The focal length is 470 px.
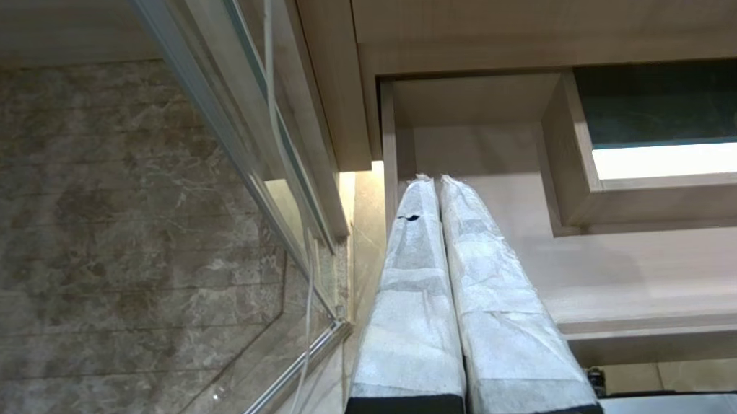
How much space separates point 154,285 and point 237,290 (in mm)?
145

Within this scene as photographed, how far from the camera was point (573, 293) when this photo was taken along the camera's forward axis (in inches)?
24.29

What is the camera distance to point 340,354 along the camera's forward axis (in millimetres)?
786

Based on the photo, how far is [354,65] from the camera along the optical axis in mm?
562

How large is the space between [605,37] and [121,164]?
0.88 m

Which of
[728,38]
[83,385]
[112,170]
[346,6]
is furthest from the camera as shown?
[112,170]

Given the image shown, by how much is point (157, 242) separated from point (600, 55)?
781 mm

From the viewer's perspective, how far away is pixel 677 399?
55.0cm

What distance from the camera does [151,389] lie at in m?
0.75

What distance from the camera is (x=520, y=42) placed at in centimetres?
54.2

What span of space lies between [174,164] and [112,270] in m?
0.23

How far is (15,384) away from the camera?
2.515 ft

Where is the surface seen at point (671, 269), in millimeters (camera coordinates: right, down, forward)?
(427, 88, 625)

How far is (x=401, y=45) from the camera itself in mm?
541

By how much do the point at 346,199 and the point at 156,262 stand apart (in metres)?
0.36

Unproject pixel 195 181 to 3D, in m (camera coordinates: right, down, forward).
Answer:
(-0.334, -0.048, 0.918)

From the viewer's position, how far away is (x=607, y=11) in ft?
1.65

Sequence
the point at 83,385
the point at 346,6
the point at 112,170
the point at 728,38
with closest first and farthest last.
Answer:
the point at 346,6
the point at 728,38
the point at 83,385
the point at 112,170

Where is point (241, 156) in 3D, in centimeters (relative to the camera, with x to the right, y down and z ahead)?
(-10.2, -4.0, 38.1)

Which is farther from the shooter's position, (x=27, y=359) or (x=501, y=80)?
(x=27, y=359)

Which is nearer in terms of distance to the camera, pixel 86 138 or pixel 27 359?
pixel 27 359

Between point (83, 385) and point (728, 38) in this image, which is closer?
point (728, 38)

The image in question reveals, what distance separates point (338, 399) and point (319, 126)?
17.54 inches
